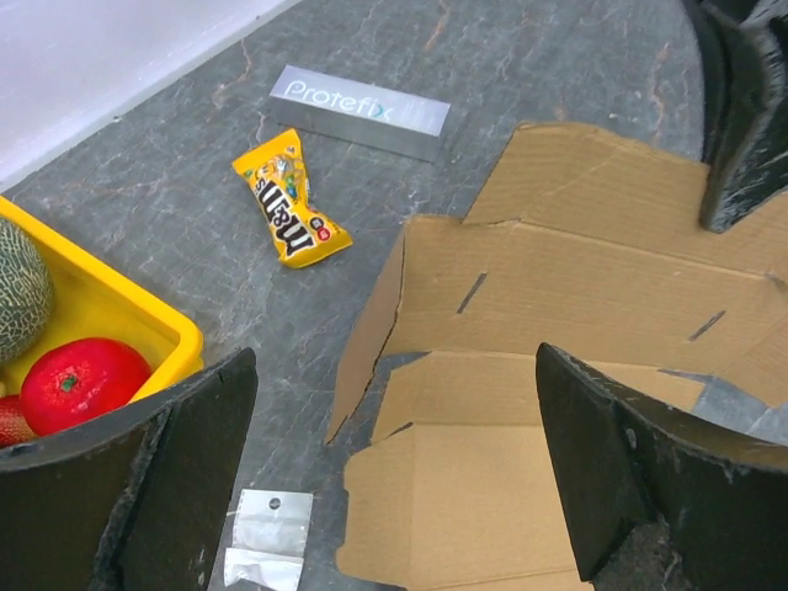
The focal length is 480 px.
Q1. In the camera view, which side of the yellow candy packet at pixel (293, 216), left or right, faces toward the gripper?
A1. right

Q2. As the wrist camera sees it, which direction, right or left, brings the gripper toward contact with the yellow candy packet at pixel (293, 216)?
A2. left

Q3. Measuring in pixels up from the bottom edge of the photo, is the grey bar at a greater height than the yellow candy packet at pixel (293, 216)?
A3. yes

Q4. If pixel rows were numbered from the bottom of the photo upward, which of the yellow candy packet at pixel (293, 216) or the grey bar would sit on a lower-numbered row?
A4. the yellow candy packet

